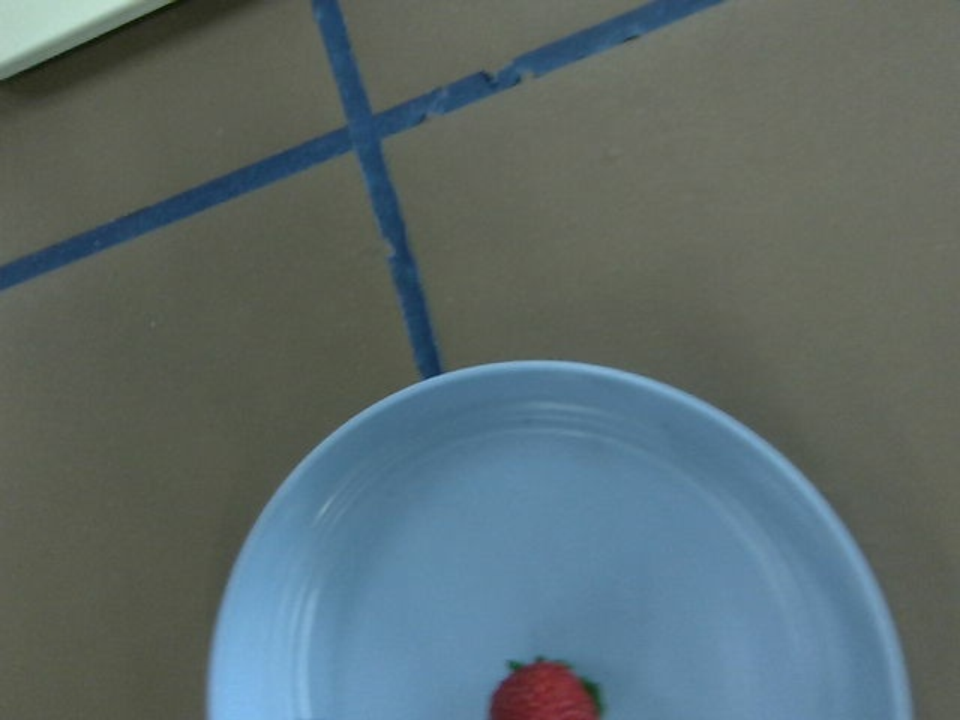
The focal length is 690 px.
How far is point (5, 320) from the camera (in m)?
0.269
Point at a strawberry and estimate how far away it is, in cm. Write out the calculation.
Position in the image: (543, 698)
Edge pixels: (497, 687), (599, 687)
Apparent size = 599 - 497 = 102 px
Physical size: about 3.1 cm
Distance = focal length * physical size / apparent size = 690 * 3.1 / 102 = 21.0 cm
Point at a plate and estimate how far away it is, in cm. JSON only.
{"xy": [570, 497], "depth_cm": 21.7}
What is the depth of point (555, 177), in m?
0.233
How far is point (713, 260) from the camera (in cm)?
22.1
